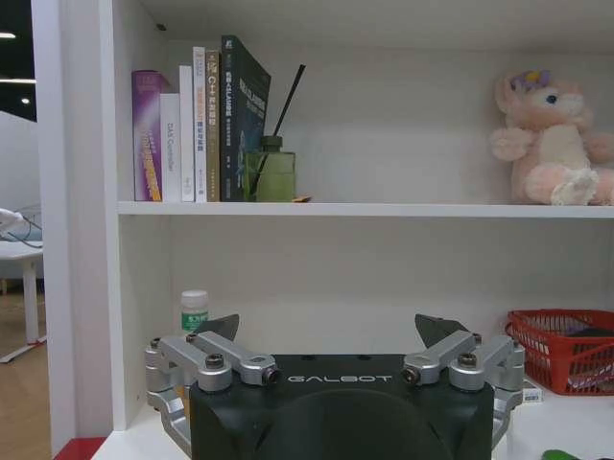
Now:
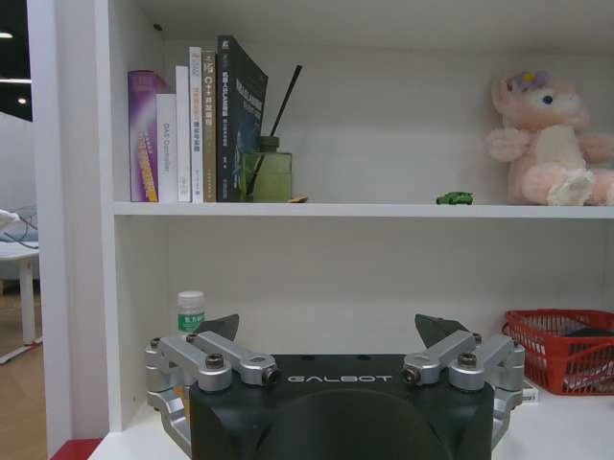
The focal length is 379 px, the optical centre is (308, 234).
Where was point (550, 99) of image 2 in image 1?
[554, 98]
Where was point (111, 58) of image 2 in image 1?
[115, 58]
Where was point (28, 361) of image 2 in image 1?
[31, 360]
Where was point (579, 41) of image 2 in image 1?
[584, 40]
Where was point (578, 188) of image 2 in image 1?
[582, 187]
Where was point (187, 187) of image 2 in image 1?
[191, 186]
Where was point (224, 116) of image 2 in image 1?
[228, 116]
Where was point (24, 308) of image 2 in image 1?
[27, 307]
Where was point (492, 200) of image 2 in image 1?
[495, 200]
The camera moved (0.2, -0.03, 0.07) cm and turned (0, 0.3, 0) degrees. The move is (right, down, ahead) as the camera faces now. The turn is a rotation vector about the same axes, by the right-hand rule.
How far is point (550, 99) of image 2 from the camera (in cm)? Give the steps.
In image 1: (554, 98)
Lens distortion: small
With the camera's turn undone = (554, 98) rotated by (0, -0.3, 0) degrees = (551, 98)
Shift in x = 551 - 550 = 1 px, too small to triangulate
Depth by eye ≈ 70.4 cm
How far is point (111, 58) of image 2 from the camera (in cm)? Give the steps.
In image 1: (115, 58)
Lens distortion: small
With the camera's turn undone = (115, 58) rotated by (0, -0.3, 0) degrees = (112, 58)
Shift in x = 112 - 111 = 1 px, too small to triangulate
Depth by eye ≈ 52.7 cm
